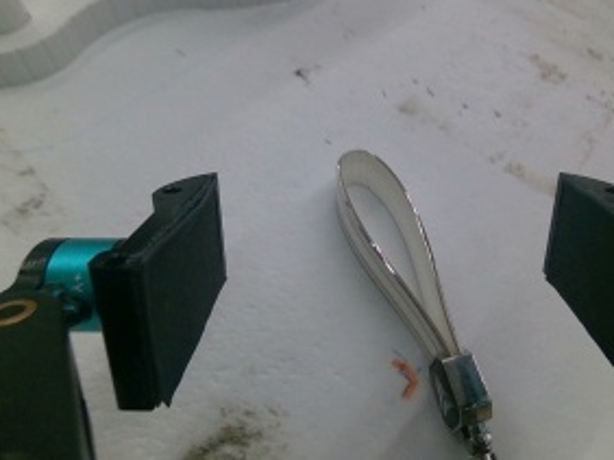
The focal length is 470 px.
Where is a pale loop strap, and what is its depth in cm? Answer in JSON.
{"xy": [416, 299], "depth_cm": 13.4}
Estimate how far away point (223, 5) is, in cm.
24.3
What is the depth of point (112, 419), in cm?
12.5
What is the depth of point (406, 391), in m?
0.133
